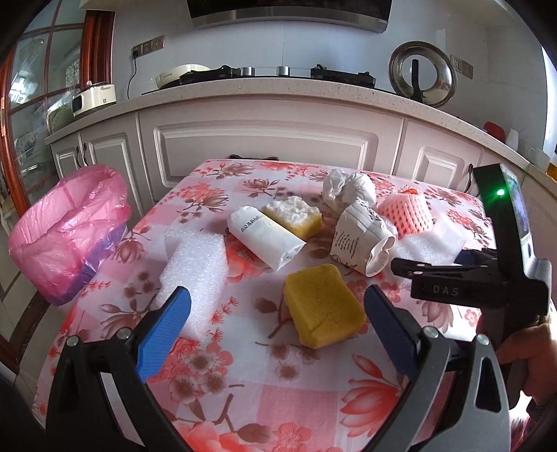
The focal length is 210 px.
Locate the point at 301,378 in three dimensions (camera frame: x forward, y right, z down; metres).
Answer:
(0.132, 0.017, 0.112)

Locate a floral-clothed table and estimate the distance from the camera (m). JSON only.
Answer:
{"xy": [243, 410], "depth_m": 0.109}

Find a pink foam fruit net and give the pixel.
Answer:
(406, 214)

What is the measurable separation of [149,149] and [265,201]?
0.476 meters

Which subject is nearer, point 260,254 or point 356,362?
point 356,362

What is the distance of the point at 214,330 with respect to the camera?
0.535 ft

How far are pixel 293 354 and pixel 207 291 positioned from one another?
84 millimetres

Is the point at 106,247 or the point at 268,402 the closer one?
the point at 268,402

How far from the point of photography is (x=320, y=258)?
0.779ft

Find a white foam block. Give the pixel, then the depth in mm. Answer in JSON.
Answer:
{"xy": [194, 268], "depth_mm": 154}

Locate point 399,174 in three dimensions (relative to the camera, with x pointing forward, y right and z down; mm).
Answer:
(490, 320, -145)

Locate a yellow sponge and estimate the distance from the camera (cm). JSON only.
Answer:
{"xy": [322, 308], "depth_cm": 15.1}

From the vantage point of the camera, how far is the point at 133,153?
55.8 centimetres

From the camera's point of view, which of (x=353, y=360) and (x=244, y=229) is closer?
(x=353, y=360)

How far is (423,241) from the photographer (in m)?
0.206

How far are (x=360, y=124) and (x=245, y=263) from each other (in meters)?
0.418

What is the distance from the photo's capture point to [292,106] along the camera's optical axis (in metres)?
0.435

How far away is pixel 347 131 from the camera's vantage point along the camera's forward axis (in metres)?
0.456

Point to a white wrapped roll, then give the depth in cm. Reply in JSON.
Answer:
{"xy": [264, 236], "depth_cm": 22.9}

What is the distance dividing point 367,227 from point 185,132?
1.733 ft

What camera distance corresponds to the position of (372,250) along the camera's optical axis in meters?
0.191

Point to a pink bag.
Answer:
(65, 233)

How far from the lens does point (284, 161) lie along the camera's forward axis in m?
0.525
